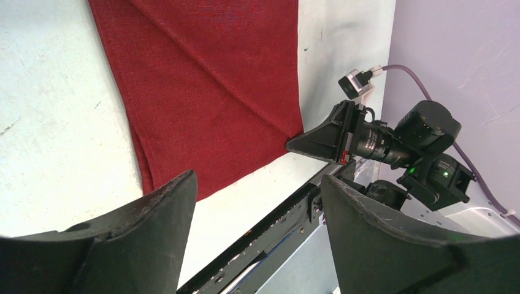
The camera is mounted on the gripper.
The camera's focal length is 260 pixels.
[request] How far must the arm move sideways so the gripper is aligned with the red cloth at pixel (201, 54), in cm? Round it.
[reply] 6 cm left.
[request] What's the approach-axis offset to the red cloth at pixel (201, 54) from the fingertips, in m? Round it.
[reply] 0.17 m.
